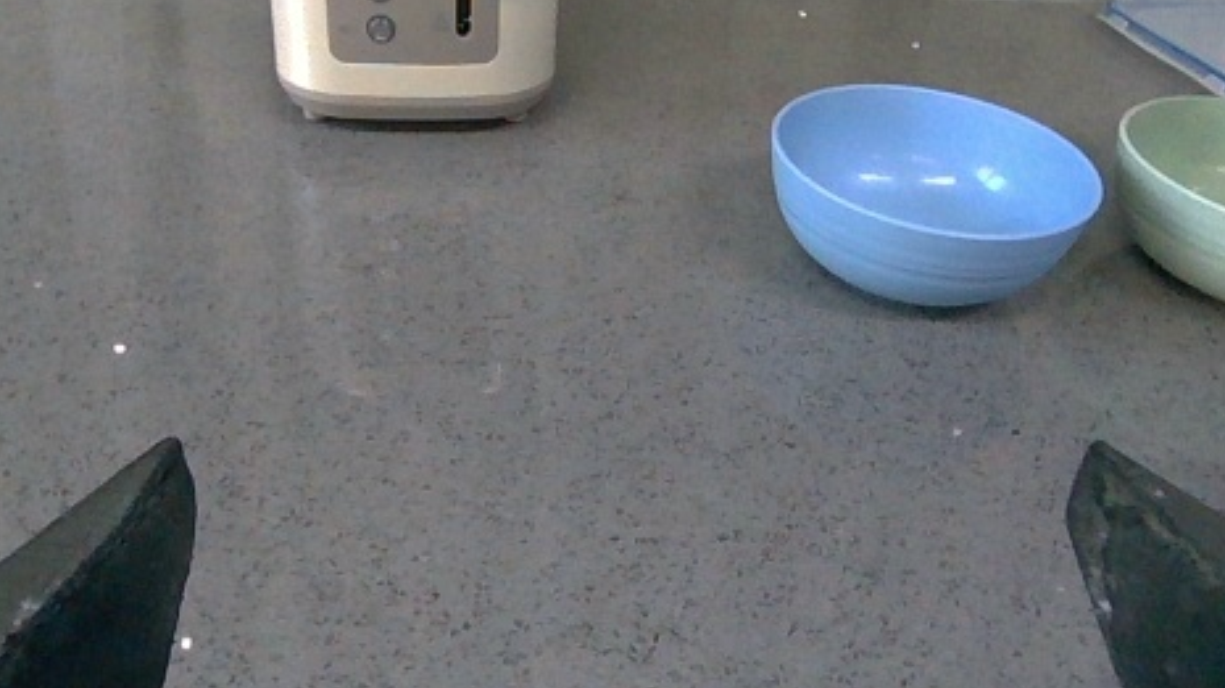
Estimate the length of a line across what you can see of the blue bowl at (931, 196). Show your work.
Actual size: about 12.8 cm
Edge pixels: (778, 195), (1102, 195)
Apparent size = 1102 - 778 = 324 px
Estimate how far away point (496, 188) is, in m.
0.52
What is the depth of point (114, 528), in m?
0.08
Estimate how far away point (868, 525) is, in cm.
33.8
